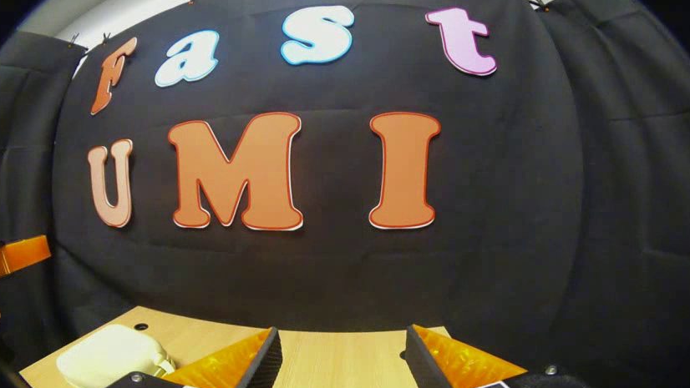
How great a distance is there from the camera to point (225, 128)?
60.4cm

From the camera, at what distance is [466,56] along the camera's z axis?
568 mm

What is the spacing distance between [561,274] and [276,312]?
2.886 feet

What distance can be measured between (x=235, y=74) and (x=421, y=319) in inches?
36.46

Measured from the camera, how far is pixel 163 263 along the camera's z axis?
0.668 m

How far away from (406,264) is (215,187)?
0.534 m

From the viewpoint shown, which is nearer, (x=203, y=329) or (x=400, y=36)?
(x=400, y=36)

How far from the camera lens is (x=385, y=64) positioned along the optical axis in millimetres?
579

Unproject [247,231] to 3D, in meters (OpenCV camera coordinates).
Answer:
(-0.246, 0.106, 0.642)

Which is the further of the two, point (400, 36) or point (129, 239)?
point (129, 239)

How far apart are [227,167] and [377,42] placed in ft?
1.686

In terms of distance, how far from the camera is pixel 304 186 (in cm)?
62.0

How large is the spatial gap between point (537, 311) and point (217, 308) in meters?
1.025

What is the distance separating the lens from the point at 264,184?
61.9 cm

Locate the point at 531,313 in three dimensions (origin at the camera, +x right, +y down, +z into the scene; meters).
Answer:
(0.606, 0.415, 0.623)

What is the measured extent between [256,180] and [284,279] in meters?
0.301

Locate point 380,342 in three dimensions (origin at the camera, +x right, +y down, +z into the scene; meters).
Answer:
(0.103, 0.462, 0.632)

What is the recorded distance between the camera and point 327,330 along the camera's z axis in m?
0.696

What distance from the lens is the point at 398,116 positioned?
592 millimetres

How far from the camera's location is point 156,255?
665 millimetres
